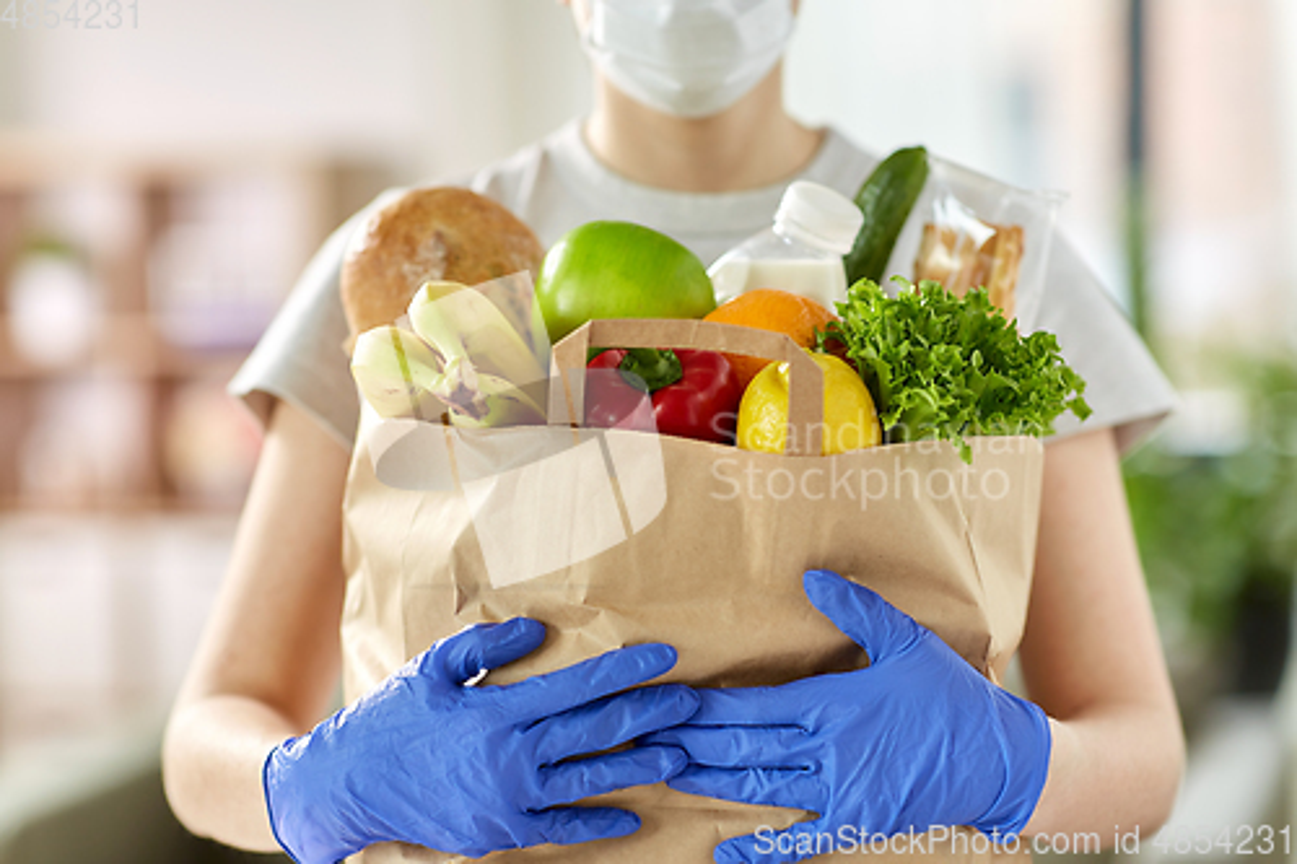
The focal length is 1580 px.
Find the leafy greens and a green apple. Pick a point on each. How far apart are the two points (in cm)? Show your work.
Leafy greens: at (953, 364), depth ≈ 68.6 cm
Green apple: at (621, 278), depth ≈ 73.4 cm
Gap across the image ≈ 15.1 cm
Depth gap = 73.4 - 68.6 = 4.8 cm
Straight-line distance = √(gap across the image² + depth gap²) = √(15.1² + 4.8²) = 15.8 cm
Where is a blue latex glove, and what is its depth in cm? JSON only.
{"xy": [475, 753], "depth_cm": 71.5}
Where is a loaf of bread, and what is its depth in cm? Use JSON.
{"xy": [429, 252], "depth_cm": 76.1}
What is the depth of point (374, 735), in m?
0.74
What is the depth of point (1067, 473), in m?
0.91
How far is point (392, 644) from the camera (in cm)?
73.5
